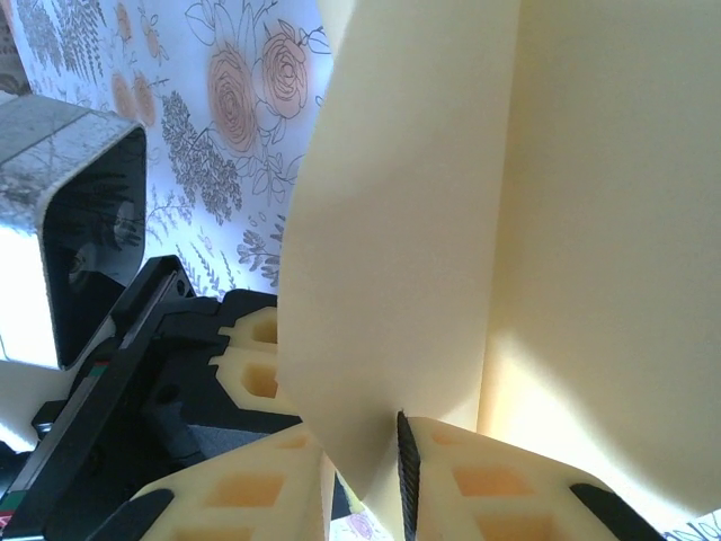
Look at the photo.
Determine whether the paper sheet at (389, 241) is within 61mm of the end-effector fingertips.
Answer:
Yes.
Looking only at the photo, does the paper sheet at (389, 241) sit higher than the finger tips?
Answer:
Yes.
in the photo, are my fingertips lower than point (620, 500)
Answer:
No.
